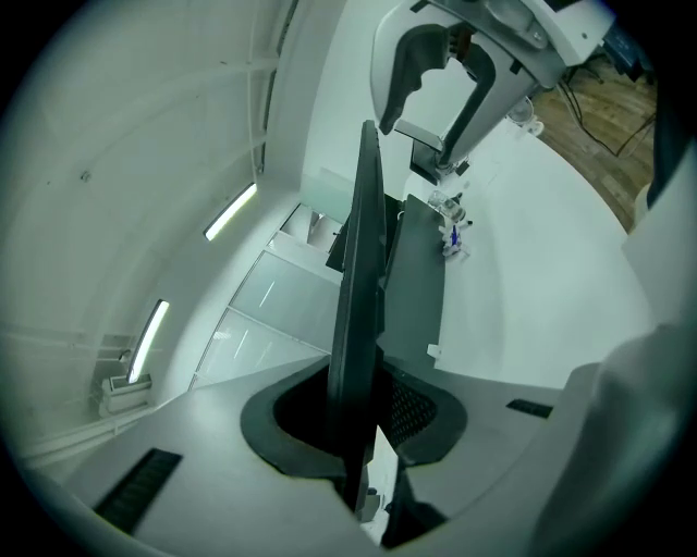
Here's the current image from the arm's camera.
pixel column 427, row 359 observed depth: 49.0 centimetres
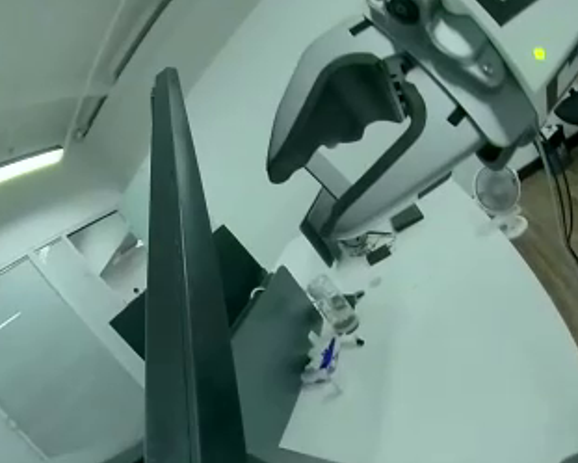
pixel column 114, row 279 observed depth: 300.7 centimetres
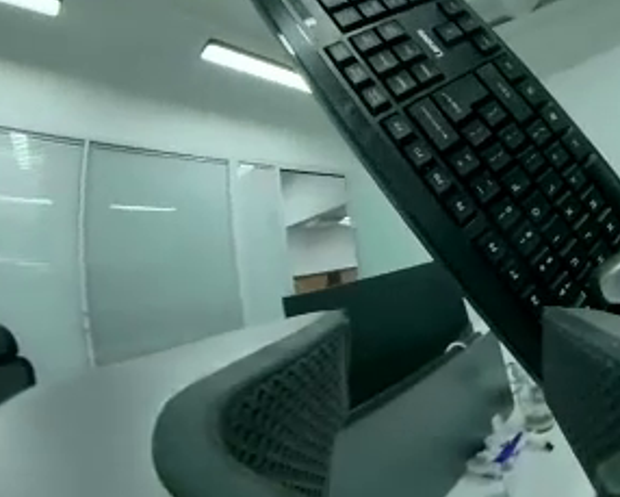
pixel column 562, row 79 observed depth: 202.3 centimetres
